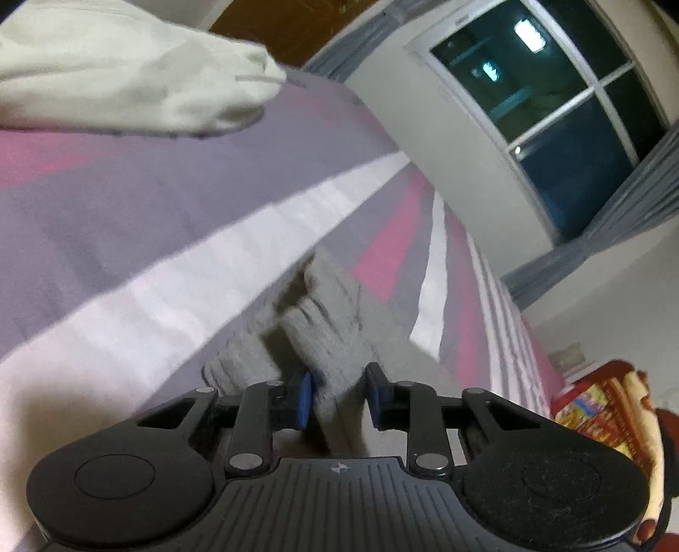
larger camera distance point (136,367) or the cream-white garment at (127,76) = the cream-white garment at (127,76)
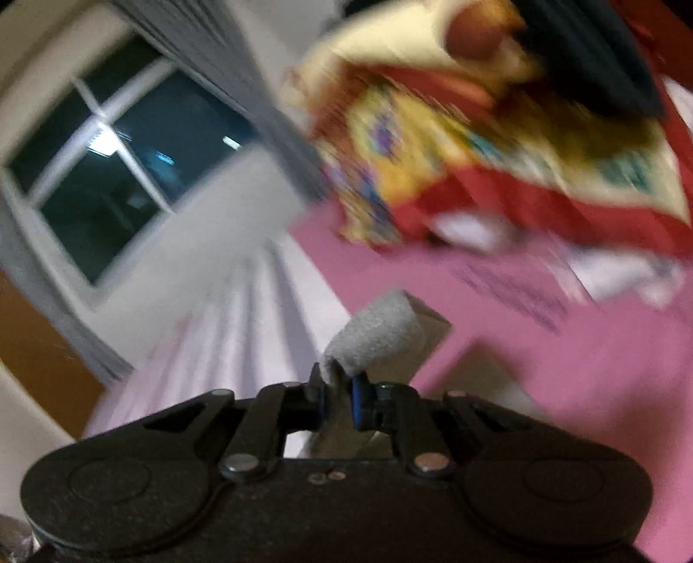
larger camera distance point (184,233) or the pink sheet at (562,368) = point (184,233)
